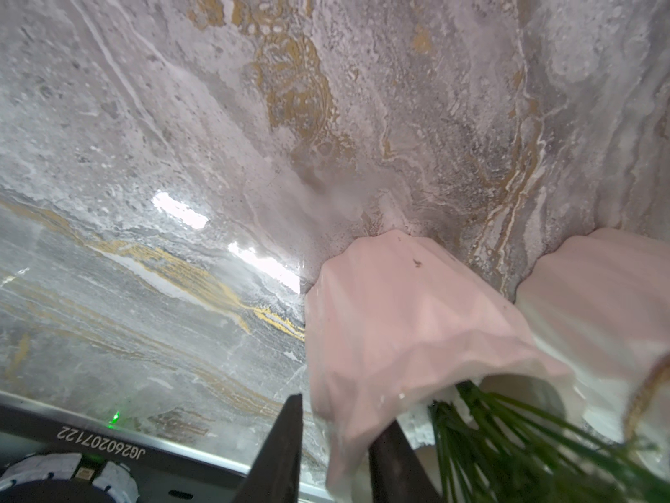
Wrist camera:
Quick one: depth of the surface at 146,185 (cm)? Estimated at 11.4 centimetres.
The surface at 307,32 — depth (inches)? That's 4.0 inches.
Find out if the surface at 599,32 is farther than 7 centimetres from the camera yes
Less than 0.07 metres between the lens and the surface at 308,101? no
